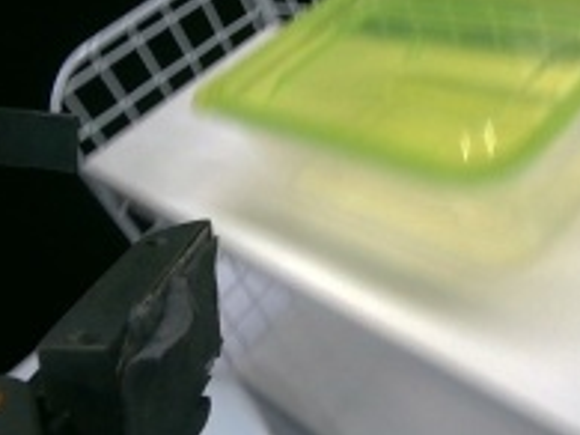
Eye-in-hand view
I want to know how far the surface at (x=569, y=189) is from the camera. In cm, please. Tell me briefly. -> Roughly 20.3 centimeters.
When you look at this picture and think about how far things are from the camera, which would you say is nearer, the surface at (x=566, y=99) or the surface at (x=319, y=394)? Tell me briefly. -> Looks like the surface at (x=566, y=99).
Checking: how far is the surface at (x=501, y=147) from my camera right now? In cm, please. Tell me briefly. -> Depth: 16.3 centimeters.
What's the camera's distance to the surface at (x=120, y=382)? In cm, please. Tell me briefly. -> It's roughly 6.8 centimeters from the lens.
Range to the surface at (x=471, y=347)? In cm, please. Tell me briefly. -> The camera is 18.2 centimeters from the surface at (x=471, y=347).
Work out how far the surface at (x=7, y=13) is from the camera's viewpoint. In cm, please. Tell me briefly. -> That's 112.4 centimeters.
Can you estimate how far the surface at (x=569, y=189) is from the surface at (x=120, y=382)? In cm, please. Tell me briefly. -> Around 17.5 centimeters, point to point.
